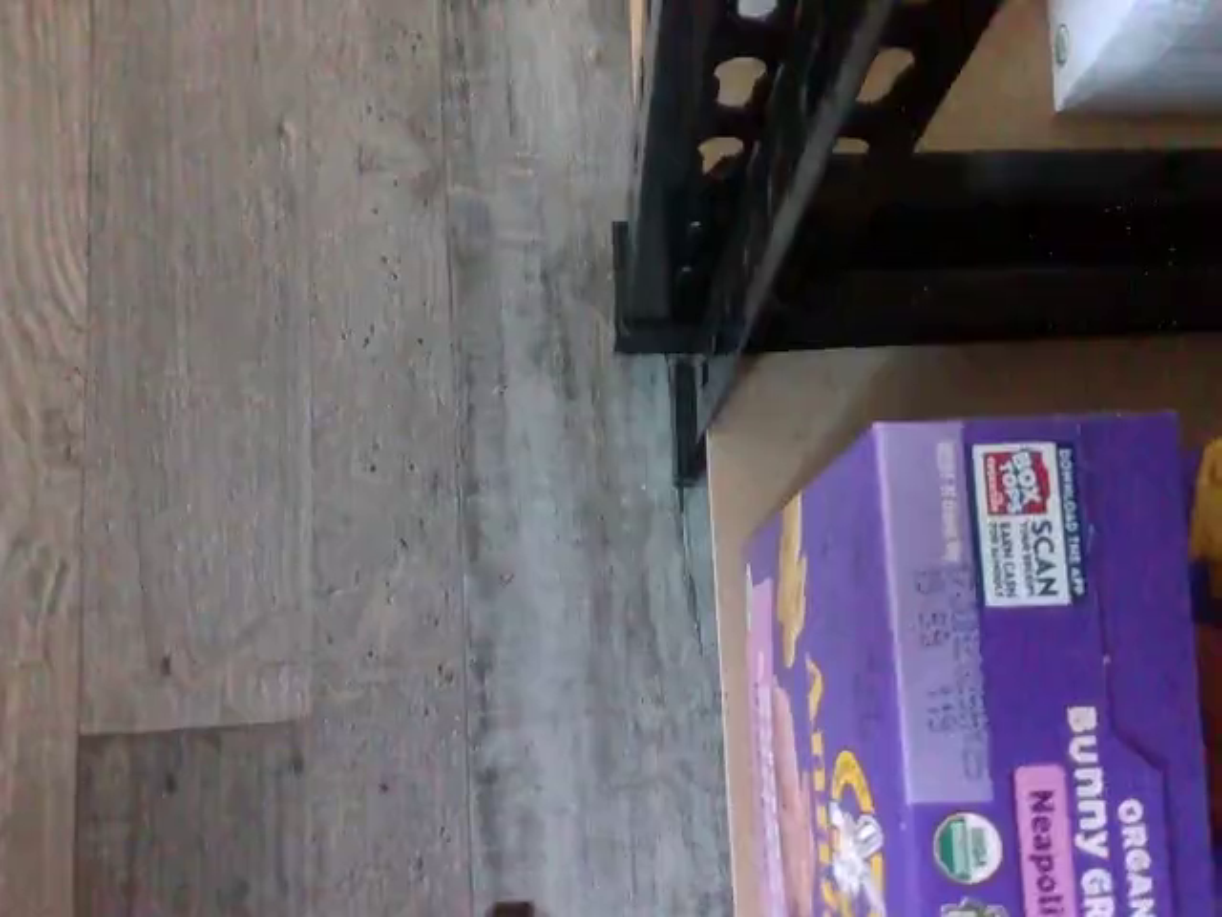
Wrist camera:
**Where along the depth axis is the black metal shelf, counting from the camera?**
Roughly 22.7 centimeters.

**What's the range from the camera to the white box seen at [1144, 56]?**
Estimated at 36.3 centimeters.

